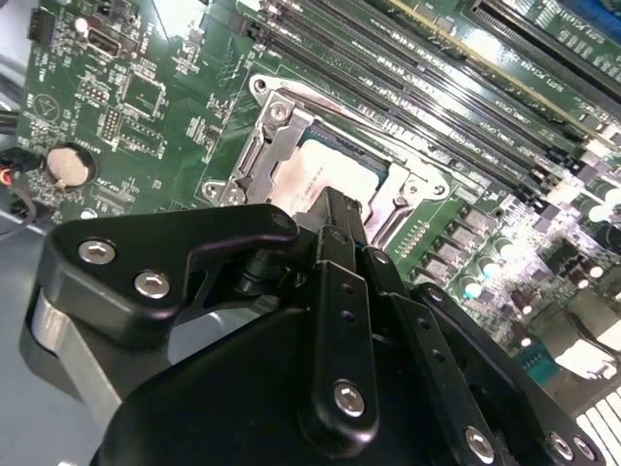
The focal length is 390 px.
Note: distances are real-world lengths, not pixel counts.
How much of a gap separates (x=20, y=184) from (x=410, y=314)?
0.211 metres

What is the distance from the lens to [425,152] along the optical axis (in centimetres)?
17.5

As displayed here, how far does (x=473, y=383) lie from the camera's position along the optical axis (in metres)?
0.098

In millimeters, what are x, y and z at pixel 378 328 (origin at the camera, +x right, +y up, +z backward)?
(18, -26, -102)

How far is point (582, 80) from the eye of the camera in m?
0.150

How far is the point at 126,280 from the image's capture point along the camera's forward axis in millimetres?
68

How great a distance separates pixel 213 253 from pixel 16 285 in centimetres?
14.2

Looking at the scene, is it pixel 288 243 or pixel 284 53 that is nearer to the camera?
pixel 288 243

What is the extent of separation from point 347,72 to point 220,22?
0.057m

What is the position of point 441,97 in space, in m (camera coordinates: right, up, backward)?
(0.056, 0.057, -0.164)

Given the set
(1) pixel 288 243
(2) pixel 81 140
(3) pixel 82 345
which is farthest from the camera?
(2) pixel 81 140

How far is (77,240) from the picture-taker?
0.070m

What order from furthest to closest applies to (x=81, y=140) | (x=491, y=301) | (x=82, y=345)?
(x=491, y=301) > (x=81, y=140) > (x=82, y=345)

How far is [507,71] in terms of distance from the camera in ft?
0.518

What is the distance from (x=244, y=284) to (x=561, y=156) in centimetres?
14.7

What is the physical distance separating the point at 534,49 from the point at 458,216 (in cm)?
7.7

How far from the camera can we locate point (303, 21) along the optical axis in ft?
0.506

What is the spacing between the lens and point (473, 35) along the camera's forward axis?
0.153 m

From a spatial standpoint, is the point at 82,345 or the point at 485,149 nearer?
the point at 82,345

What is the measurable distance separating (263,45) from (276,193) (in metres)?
0.064

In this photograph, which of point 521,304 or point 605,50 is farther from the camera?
point 521,304

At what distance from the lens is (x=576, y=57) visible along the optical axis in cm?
14.6

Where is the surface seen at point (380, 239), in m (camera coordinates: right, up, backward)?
(0.036, -0.004, -0.193)
